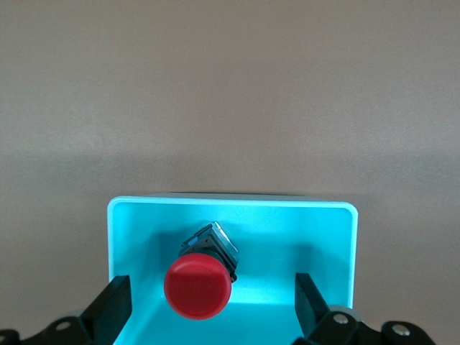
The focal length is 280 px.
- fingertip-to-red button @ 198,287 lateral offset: Left by 0.3 inches.
